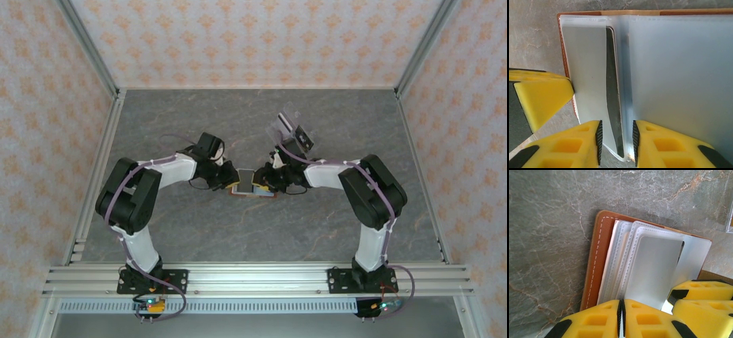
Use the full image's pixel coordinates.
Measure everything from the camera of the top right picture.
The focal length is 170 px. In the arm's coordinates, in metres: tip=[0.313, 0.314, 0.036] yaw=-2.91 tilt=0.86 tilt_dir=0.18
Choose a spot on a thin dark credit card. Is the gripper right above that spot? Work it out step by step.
Thin dark credit card: pixel (612, 92)
Where the gripper would land: (621, 125)
Error right in the image ≈ -0.008 m
Error up in the image ≈ 0.019 m
Image right, in the arm's axes = (cos(yaw), sin(yaw)) = (cos(-2.91), sin(-2.91)) = (-0.973, -0.230)
Image up, in the arm's axes = (-sin(yaw), cos(yaw)) = (0.230, -0.973)
Move = error right × image right + error up × image up = -0.008 × (-0.973, -0.230) + 0.019 × (0.230, -0.973) = (0.012, -0.017) m
Target = tip + move = (0.313, 0.314) + (0.012, -0.017) = (0.325, 0.297) m
Distance to move = √(0.012² + (-0.017)²) = 0.021 m
Lined up (within 0.02 m)? 0.021 ≥ 0.02, so no
